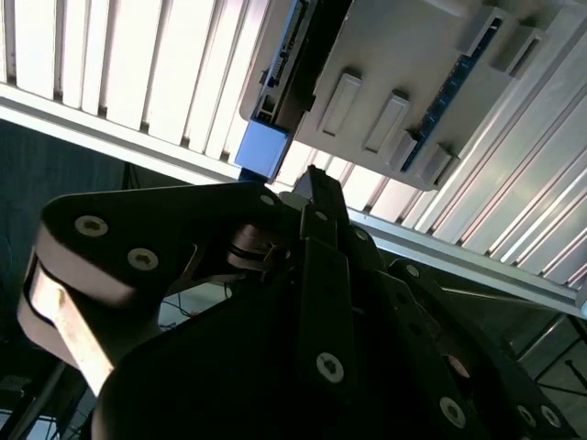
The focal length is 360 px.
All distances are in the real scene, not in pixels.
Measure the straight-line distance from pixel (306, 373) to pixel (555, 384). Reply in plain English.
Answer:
The distance separating pixel (306, 373) and pixel (555, 384) is roughly 239.1 centimeters.
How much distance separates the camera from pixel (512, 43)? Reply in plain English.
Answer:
Relative to the camera, pixel (512, 43) sits at a depth of 28.2 centimeters.
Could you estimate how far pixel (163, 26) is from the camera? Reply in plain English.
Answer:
The camera depth at pixel (163, 26) is 29.6 centimeters.
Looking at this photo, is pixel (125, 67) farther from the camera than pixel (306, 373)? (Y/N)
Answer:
Y.
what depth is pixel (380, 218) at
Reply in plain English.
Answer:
The photo places pixel (380, 218) at a depth of 39.6 centimeters.
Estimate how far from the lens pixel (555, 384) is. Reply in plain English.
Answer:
The distance from the camera to pixel (555, 384) comes out to 184.9 centimeters.
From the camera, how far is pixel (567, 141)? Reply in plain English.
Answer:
Pixel (567, 141) sits 34.0 centimeters from the camera.
